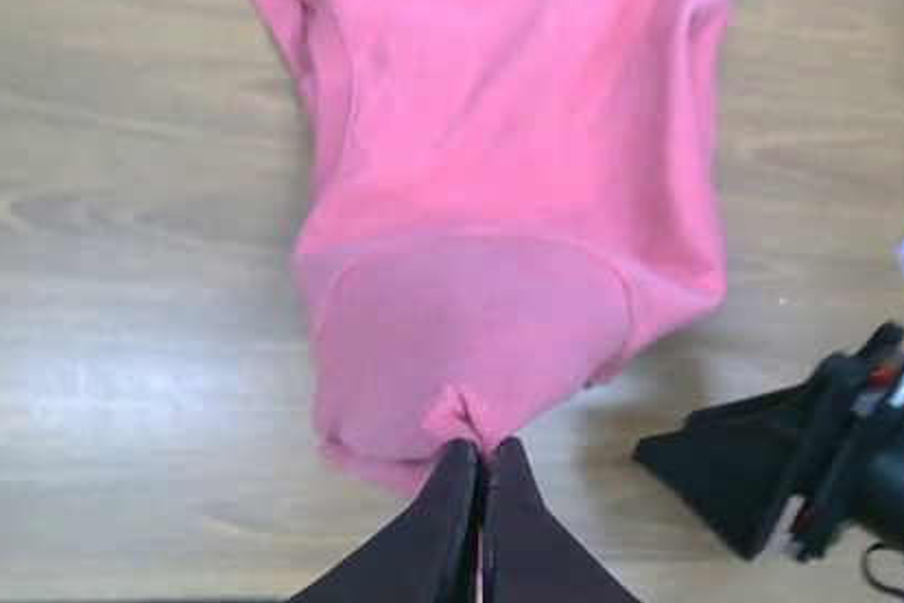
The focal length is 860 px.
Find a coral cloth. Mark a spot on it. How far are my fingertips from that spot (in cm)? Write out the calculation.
Where the fingertips would meet: at (486, 459), depth ≈ 14.9 cm
Coral cloth: at (505, 62), depth ≈ 45.2 cm
Forward = object depth − fingertip depth = 45.2 − 14.9 = 30.3 cm
Right of the fingertips ≈ -0.3 cm
Down from the fingertips ≈ -17.2 cm
Straight-line distance = √(forward² + right² + down²) = √(30.3² + (-0.3)² + (-17.2)²) = 34.8 cm
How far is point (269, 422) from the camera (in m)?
0.433
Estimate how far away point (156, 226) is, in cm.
43.1
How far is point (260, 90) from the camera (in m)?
0.452
